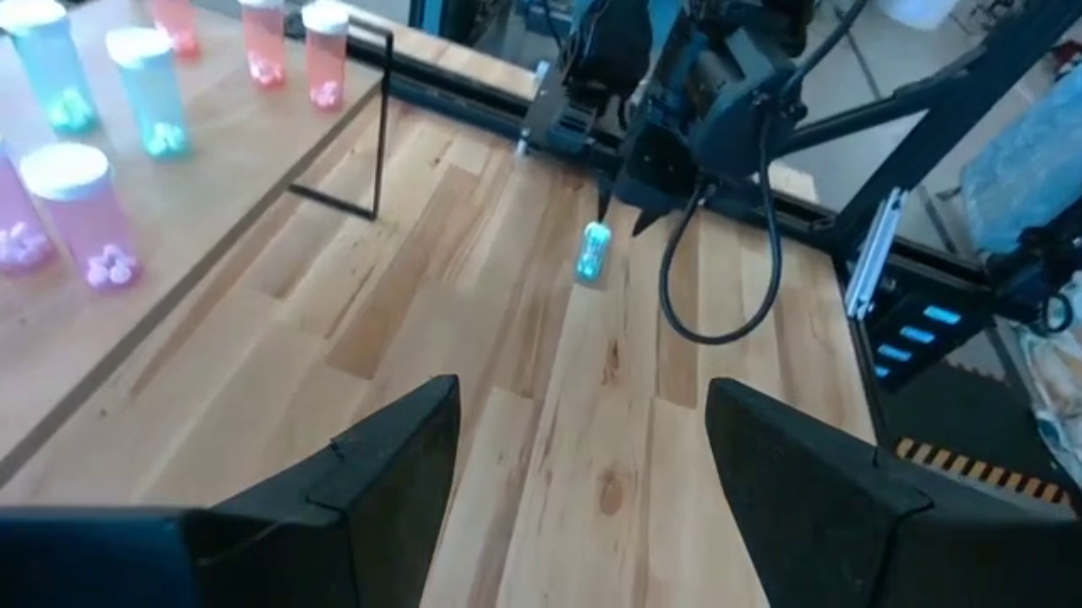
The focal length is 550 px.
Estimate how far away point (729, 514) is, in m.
0.422
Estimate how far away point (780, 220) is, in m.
0.687
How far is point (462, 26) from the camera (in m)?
2.127
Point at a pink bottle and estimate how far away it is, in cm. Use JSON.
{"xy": [65, 169], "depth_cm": 20.5}
